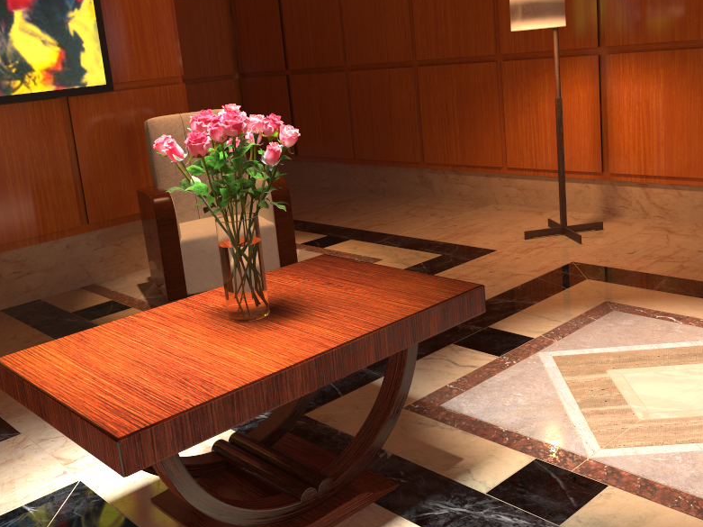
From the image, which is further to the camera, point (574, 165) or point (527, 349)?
point (574, 165)

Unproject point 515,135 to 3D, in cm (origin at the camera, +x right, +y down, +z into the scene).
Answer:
(115, -90, 558)

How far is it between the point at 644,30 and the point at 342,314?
3429 mm

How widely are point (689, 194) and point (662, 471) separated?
296cm

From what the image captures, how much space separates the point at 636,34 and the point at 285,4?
3397 mm

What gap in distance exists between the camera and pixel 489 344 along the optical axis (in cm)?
331

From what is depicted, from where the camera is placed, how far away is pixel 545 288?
3.93 m

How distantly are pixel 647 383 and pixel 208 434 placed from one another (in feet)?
5.68

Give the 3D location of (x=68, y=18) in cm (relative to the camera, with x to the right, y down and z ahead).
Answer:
(-159, -137, 439)

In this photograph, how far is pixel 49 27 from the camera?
4.32m

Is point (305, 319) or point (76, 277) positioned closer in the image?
point (305, 319)

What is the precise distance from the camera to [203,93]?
7587mm

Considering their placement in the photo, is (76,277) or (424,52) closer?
(76,277)

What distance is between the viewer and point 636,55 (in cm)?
478

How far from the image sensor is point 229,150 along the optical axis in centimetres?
223

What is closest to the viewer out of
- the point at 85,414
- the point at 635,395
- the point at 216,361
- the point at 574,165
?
the point at 85,414

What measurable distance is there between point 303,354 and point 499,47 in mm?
4130

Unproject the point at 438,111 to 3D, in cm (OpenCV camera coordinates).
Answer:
(67, -116, 604)

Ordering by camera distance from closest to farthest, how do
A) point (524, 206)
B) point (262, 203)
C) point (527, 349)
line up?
point (262, 203) < point (527, 349) < point (524, 206)

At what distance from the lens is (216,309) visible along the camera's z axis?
92.7 inches

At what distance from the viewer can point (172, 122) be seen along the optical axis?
14.7 feet

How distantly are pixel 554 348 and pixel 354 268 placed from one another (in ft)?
3.40

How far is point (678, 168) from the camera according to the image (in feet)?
15.7
